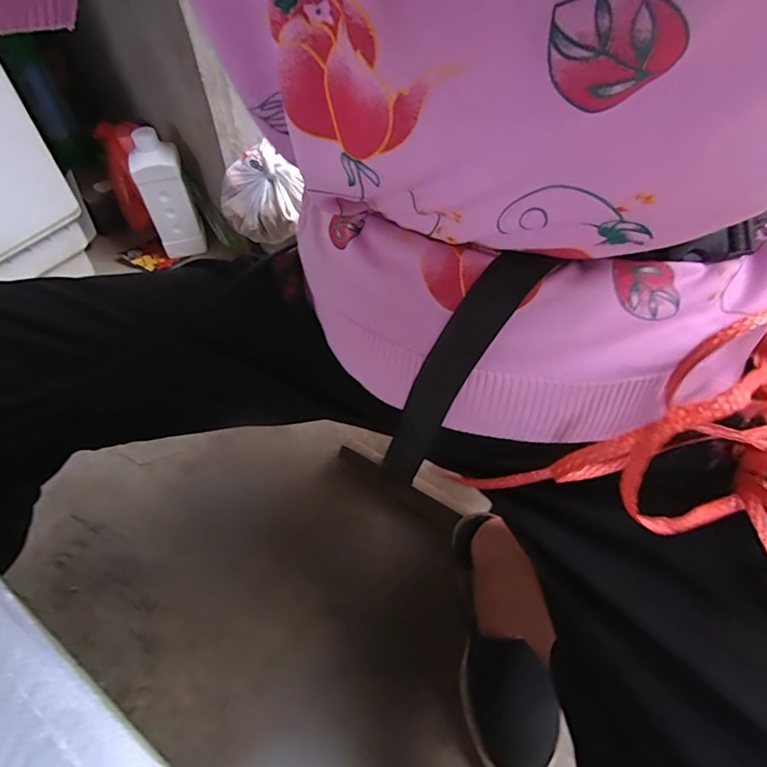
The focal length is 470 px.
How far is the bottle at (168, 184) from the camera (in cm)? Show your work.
Opposite edges: (140, 127), (187, 258)
Actual size: about 23.2 cm
Size in the image = sqrt((187 - 140)^2 + (258 - 127)^2) = 139 px
Distance = focal length * actual size / size in the image = 470 * 23.2 / 139 = 78.4 cm
